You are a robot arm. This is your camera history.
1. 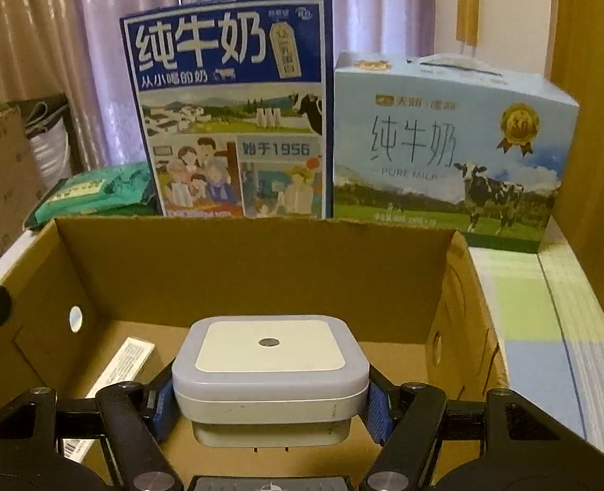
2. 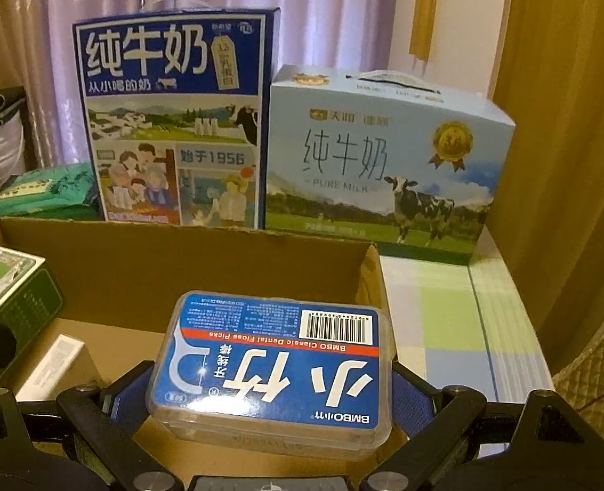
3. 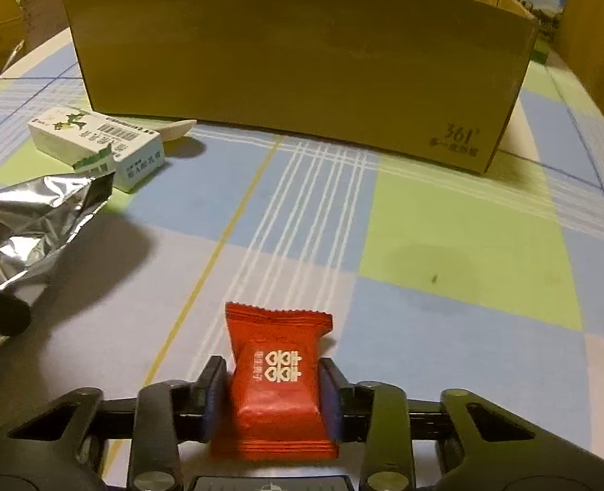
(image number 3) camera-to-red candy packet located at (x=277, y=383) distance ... 13.4 cm
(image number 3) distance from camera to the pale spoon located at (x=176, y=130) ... 26.2 cm
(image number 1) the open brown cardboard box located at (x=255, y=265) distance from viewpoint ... 30.6 cm
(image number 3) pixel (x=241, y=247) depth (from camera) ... 21.7 cm
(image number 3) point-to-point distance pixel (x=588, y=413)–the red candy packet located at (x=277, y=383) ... 17.1 cm
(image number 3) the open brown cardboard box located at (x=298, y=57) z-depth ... 24.3 cm
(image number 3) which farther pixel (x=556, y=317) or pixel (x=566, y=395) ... pixel (x=556, y=317)
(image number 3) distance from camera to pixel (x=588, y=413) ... 15.9 cm
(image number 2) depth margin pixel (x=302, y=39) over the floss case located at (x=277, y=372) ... 108.6 cm
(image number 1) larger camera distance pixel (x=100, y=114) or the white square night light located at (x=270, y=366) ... pixel (x=100, y=114)
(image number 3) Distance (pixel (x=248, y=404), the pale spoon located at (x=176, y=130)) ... 20.3 cm
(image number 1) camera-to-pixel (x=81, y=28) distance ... 116.5 cm
